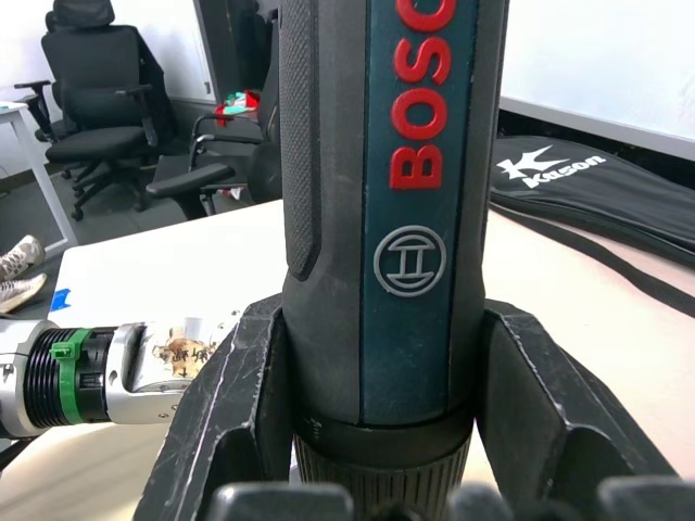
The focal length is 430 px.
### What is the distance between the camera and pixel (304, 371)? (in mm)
~76 mm

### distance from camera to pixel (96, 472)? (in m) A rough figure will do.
~0.29 m

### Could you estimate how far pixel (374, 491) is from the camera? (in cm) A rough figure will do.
~8 cm

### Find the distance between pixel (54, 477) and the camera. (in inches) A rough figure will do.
~12 in

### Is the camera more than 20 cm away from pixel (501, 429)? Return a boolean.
false

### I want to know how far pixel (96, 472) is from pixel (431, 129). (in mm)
~345 mm

